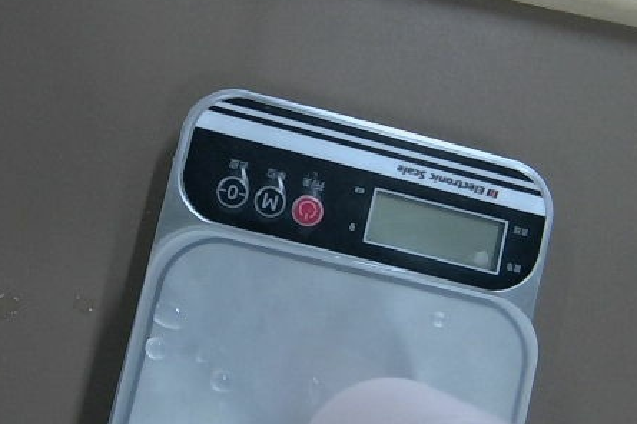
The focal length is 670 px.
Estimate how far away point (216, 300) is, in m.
0.229
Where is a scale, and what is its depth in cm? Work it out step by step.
Position in the image: (334, 251)
Opposite edges: (136, 313), (526, 410)
Span in pixels = √((526 − 136)² + (410 − 313)²) = 402 px
True span ≈ 14.4 cm
Distance = focal length × true span ÷ span in pixels = 670 × 14.4 ÷ 402 = 24.0 cm
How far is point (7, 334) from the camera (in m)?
0.259
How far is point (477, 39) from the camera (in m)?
0.281
